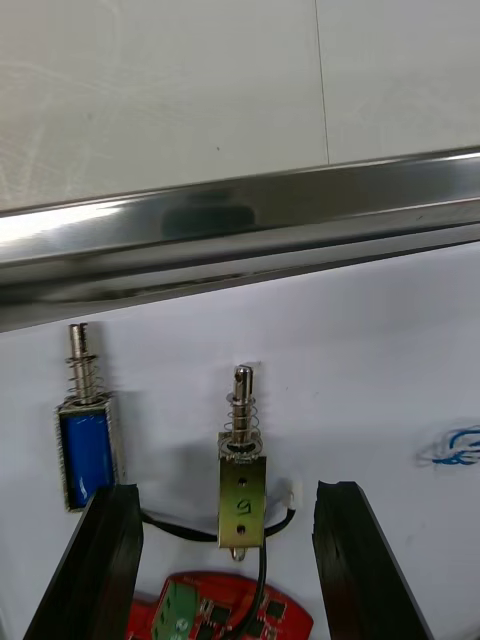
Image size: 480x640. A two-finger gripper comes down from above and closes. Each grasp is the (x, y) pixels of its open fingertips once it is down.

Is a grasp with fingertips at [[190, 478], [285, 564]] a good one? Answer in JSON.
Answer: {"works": false, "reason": "slips"}

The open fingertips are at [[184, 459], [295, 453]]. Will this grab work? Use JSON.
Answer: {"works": true}

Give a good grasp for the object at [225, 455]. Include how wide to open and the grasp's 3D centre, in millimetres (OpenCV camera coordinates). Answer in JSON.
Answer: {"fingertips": [[182, 458], [297, 453]], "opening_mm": 36, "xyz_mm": [3, 45, 122]}

